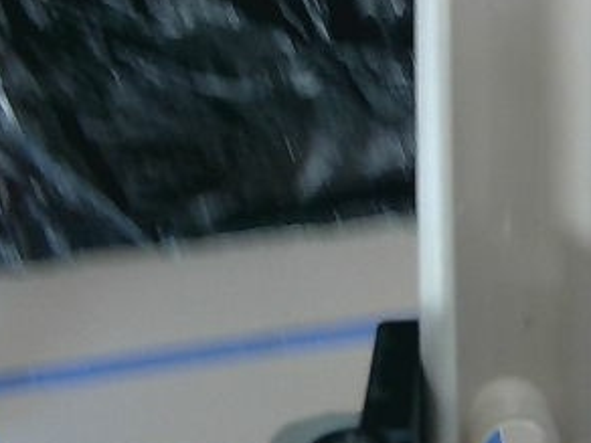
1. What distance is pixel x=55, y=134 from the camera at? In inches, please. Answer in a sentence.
The z-distance from the camera to pixel x=55, y=134 is 13.2in.
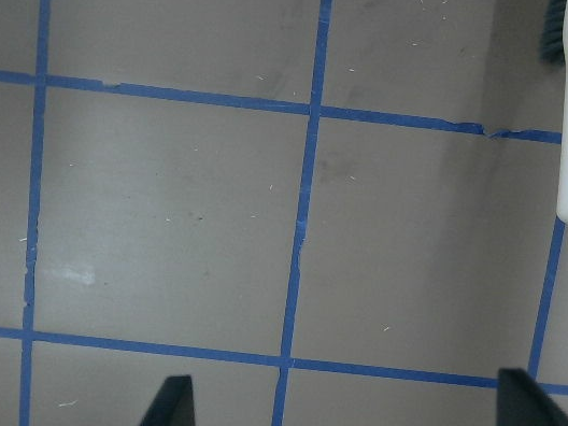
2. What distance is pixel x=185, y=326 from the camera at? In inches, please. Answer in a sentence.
The z-distance from the camera to pixel x=185, y=326 is 18.7in.
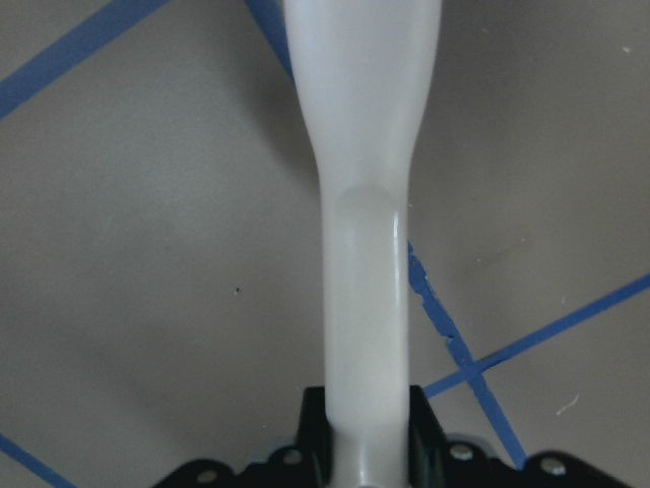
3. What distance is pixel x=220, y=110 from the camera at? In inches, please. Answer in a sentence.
The z-distance from the camera to pixel x=220, y=110 is 7.3in.
